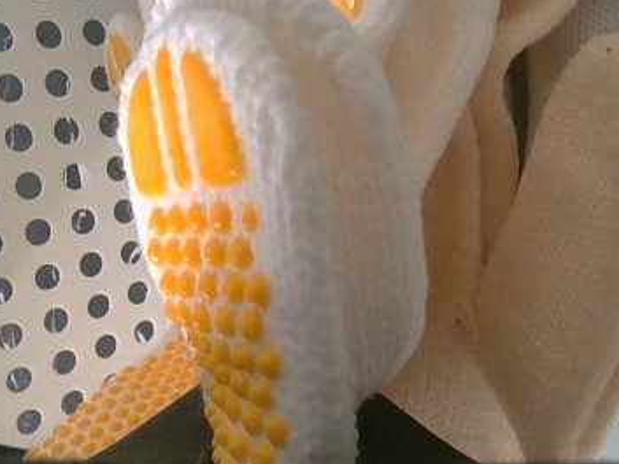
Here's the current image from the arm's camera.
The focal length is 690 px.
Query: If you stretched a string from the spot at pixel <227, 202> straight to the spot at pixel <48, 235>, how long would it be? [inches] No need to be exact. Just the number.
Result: 7
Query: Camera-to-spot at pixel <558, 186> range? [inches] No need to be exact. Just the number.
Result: 4
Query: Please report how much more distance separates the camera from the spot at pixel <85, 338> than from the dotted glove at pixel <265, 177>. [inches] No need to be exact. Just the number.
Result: 7
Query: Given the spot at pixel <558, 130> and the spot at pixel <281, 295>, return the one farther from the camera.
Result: spot at pixel <558, 130>
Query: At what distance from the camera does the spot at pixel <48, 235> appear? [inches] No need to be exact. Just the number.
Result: 9
